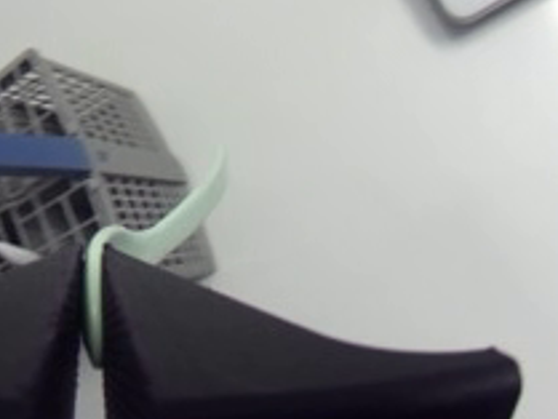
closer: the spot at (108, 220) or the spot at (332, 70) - the spot at (108, 220)
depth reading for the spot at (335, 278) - 15.0 inches
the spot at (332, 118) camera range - 14.9 inches
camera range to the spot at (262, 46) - 15.5 inches
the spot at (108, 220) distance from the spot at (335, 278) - 6.1 inches
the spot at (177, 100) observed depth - 16.2 inches
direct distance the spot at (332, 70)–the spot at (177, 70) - 4.4 inches
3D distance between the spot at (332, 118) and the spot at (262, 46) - 2.7 inches
